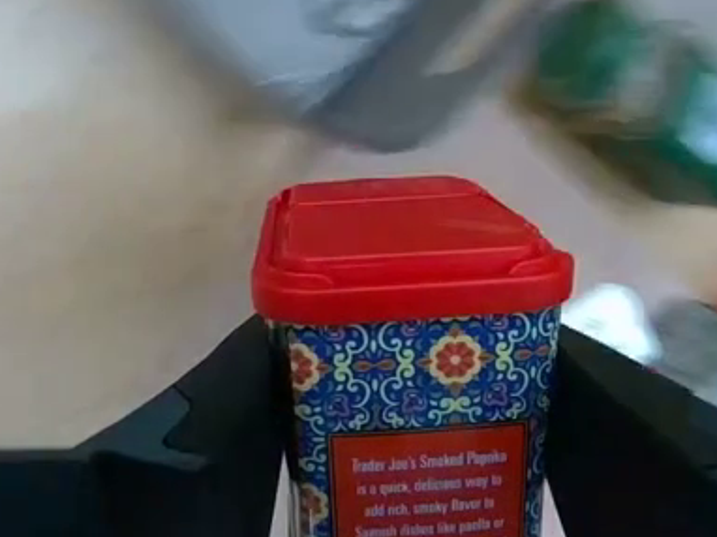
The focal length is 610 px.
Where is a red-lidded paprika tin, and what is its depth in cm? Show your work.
Location: (413, 365)
Endpoints: (289, 372), (552, 372)
Size in pixels = 552 - 289 = 263 px
Actual size ≈ 3.7 cm
Depth = focal length × actual size / size in pixels = 610 × 3.7 / 263 = 8.6 cm
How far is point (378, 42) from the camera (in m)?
0.217
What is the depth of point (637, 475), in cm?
6.7
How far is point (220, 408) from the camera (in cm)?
7.0
